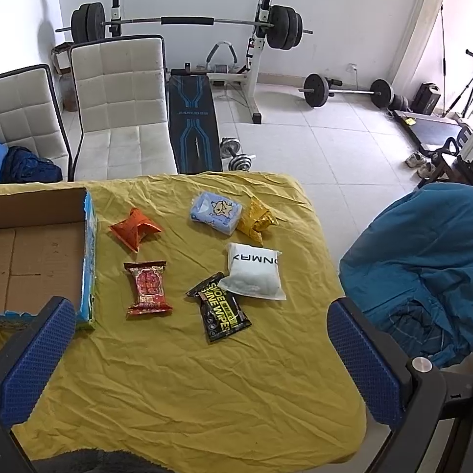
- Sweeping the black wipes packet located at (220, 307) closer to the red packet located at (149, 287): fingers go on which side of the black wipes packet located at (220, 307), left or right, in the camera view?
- right
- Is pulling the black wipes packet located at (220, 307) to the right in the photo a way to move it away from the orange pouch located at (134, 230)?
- yes
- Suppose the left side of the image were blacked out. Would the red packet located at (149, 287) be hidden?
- yes
